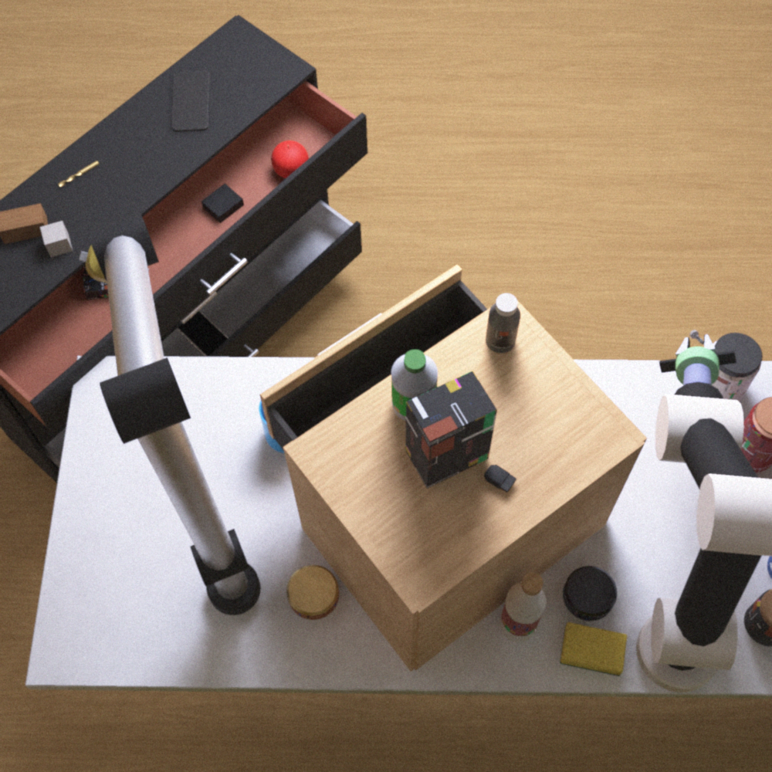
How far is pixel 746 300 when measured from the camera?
2.833 metres

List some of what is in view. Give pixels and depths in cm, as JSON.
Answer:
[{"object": "box", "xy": [449, 428], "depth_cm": 142.9}, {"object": "bottle", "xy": [523, 608], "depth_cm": 166.9}]

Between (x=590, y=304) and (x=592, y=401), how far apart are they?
4.100 ft

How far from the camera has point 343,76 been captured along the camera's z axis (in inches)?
125.30

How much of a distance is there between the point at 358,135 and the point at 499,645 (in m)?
1.073

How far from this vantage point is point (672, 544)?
6.173 ft

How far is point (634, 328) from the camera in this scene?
2800 mm

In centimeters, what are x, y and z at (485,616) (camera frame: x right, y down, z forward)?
(16.3, 37.7, 182.7)

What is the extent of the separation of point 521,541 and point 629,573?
381 millimetres

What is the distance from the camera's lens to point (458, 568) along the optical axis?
4.962 ft

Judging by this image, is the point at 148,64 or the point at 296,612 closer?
the point at 296,612

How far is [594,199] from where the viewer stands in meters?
2.980

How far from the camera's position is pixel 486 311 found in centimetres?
169.4

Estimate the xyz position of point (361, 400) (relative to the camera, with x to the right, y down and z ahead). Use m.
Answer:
(-0.035, 0.021, 1.629)

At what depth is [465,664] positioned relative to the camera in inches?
70.65

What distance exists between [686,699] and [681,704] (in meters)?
0.016

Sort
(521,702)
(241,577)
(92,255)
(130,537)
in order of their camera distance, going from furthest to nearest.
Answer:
1. (521,702)
2. (130,537)
3. (241,577)
4. (92,255)

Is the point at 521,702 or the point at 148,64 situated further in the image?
the point at 148,64
